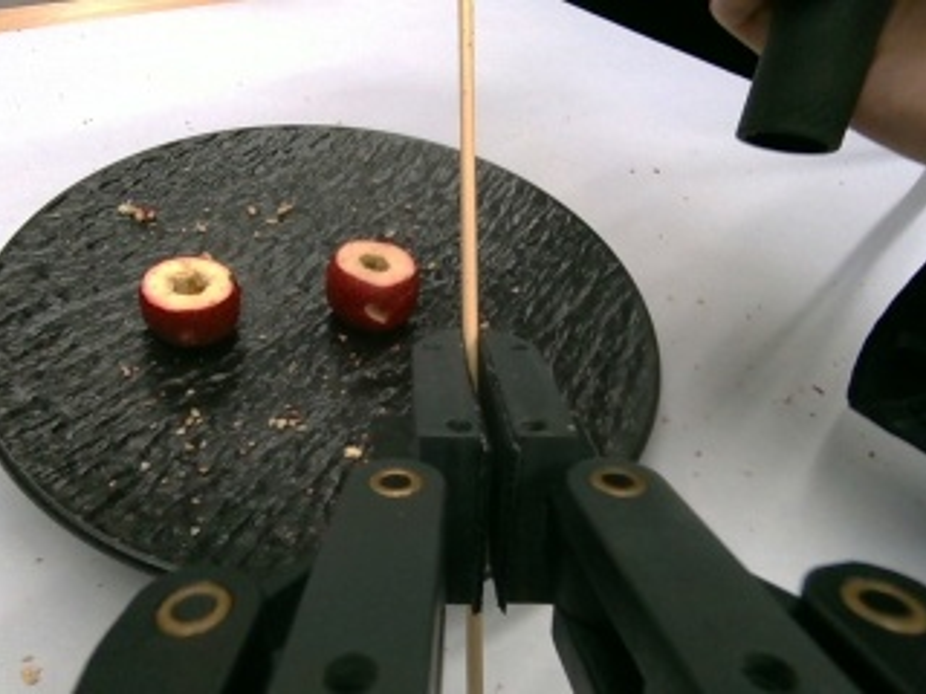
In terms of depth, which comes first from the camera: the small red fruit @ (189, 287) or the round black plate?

round black plate

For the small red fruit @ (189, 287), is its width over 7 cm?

no

